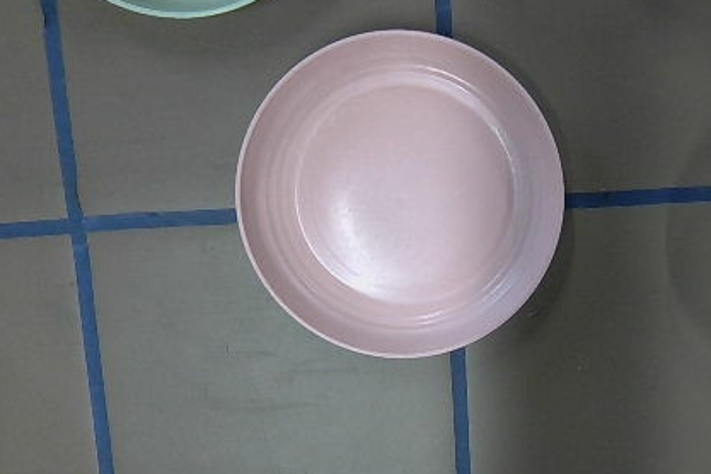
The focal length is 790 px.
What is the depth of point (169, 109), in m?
0.499
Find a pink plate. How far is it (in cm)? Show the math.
Position in the image: (399, 191)
Endpoints: (283, 77), (517, 311)
Span in the image = sqrt((517 - 283)^2 + (311 - 77)^2) = 331 px
True span: about 20.9 cm
Distance from the camera = focal length * true span / span in the image = 790 * 20.9 / 331 = 49.9 cm
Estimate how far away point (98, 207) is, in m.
0.510
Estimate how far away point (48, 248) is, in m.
0.514
